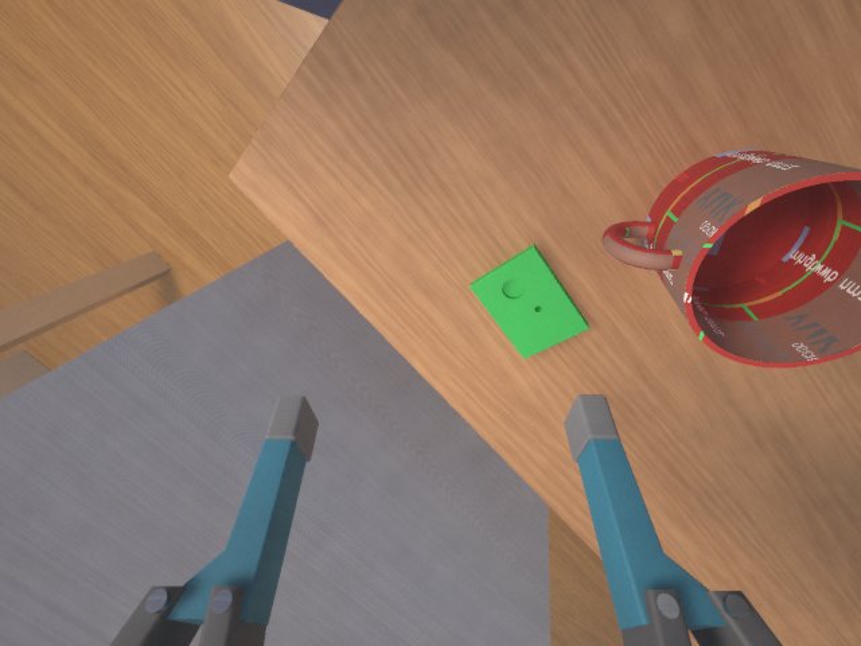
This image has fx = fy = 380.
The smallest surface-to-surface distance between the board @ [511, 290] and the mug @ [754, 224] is 1.9 in.
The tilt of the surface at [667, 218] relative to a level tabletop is 89°.
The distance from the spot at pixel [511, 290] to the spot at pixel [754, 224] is 5.8 in.
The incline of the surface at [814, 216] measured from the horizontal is 87°.
